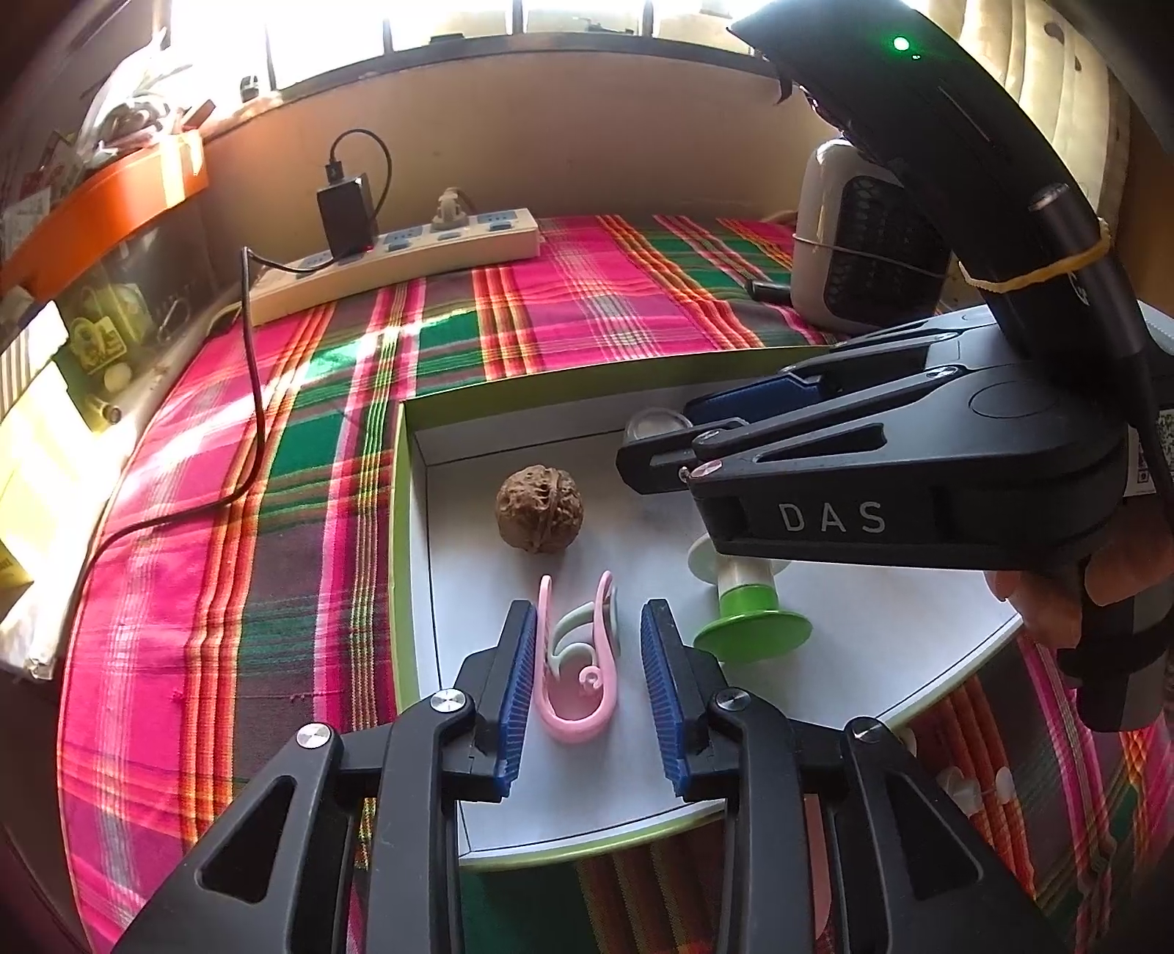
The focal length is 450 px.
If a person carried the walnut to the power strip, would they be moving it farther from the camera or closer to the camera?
farther
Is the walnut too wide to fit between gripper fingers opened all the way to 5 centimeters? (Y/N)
N
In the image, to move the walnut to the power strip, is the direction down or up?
up
